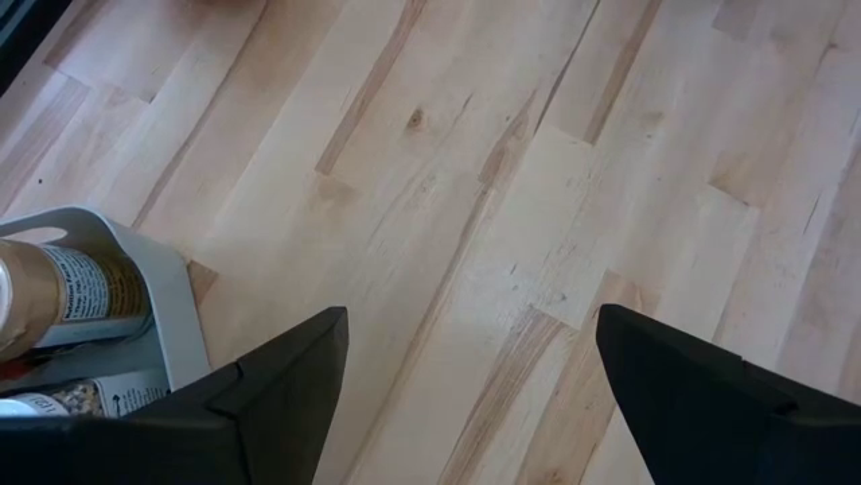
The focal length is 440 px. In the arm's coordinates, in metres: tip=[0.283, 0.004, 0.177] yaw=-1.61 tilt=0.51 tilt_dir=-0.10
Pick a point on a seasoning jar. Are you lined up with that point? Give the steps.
Seasoning jar: at (73, 291)
Spot straight below the gripper: (440, 320)
Gap right in the picture ≈ -0.189 m
Gap up in the picture ≈ 0.015 m
Picture right, in the arm's axes = (cos(yaw), sin(yaw)) = (cos(-1.61), sin(-1.61)) = (-0.039, -0.999)
Picture up, in the arm's axes = (-sin(yaw), cos(yaw)) = (0.999, -0.039)
Move = gap right × picture right + gap up × picture up = -0.189 × (-0.039, -0.999) + 0.015 × (0.999, -0.039) = (0.022, 0.188) m
Goal = tip + move = (0.283, 0.004) + (0.022, 0.188) = (0.305, 0.192) m
Distance to move = √(0.022² + 0.188²) = 0.189 m
Lined up (within 0.02 m)? 0.189 ≥ 0.02, so no
